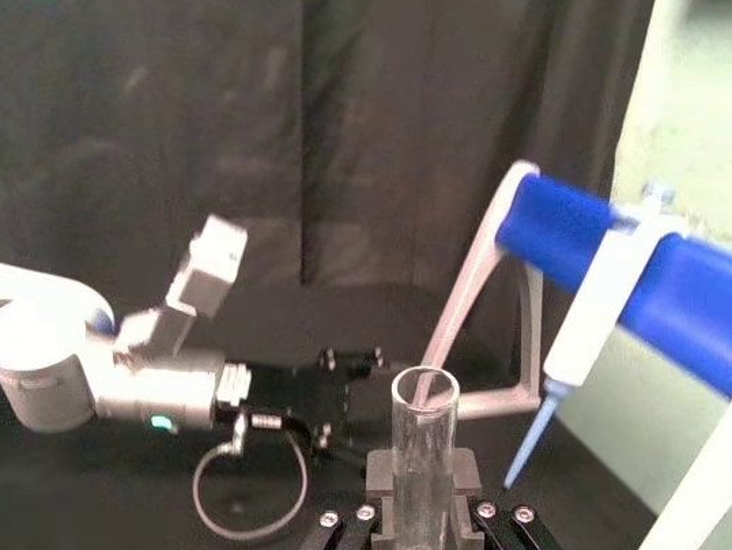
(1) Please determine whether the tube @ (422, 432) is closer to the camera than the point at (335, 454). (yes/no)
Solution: Yes
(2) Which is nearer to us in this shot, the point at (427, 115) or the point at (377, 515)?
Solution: The point at (377, 515)
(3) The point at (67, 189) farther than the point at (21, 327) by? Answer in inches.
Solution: 13.6 inches
